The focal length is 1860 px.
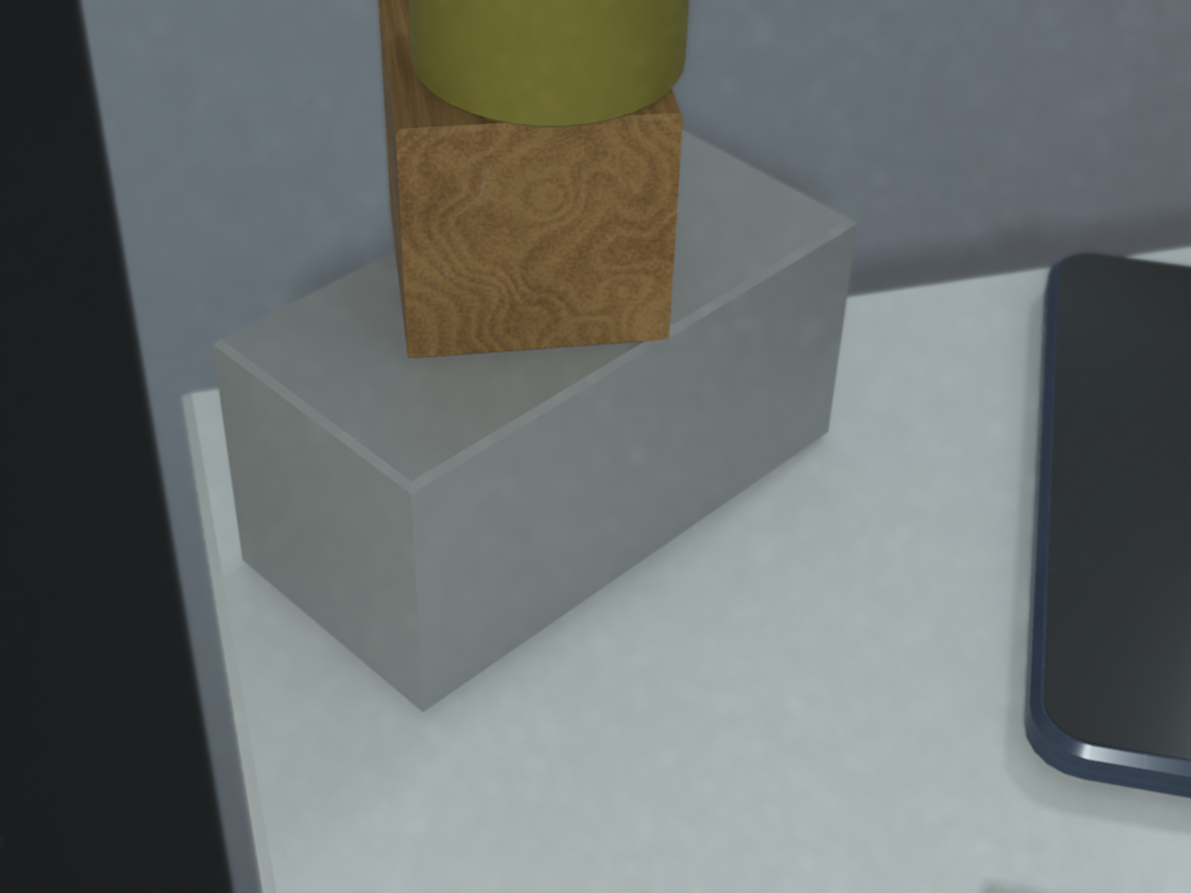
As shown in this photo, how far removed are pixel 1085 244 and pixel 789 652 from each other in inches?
17.00

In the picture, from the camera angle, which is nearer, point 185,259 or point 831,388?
point 831,388

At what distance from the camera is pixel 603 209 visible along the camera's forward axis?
0.283m

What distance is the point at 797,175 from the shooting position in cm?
65.1

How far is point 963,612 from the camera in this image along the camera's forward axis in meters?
0.329

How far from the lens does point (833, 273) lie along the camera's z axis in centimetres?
33.4

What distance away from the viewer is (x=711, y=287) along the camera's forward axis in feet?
1.030

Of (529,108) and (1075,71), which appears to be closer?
(529,108)

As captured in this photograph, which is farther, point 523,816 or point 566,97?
point 523,816

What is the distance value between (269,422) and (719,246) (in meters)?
0.083

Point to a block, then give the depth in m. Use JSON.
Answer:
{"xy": [525, 219], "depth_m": 0.282}

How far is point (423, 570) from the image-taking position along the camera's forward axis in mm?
287

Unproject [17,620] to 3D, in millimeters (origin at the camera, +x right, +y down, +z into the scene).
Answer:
(-354, 107, 1142)

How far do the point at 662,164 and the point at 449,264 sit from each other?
0.036 m

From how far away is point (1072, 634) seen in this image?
1.029 ft

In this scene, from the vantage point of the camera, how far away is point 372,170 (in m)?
0.604

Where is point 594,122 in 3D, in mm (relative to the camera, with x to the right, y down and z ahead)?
(0, -47, 271)

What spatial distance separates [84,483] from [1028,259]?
73.9 cm
